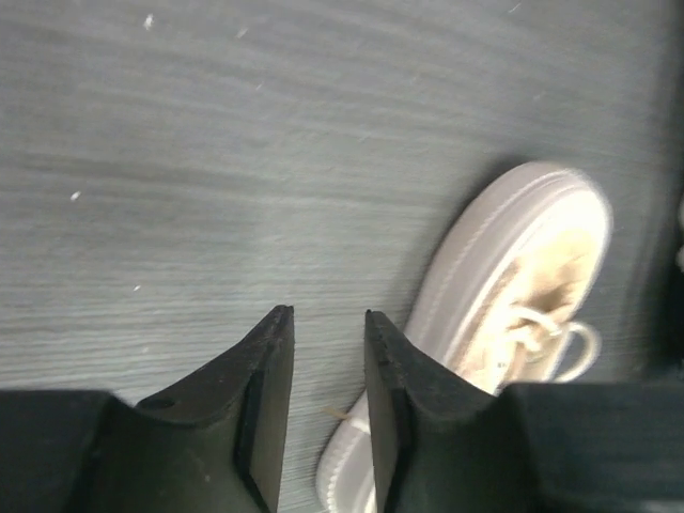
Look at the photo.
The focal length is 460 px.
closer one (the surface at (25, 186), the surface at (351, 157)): The surface at (25, 186)
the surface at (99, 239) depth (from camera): 187 mm
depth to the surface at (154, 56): 179 mm
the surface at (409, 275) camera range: 273 mm
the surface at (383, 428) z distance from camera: 87 mm
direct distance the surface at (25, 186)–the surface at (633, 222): 408 mm
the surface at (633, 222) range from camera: 373 mm
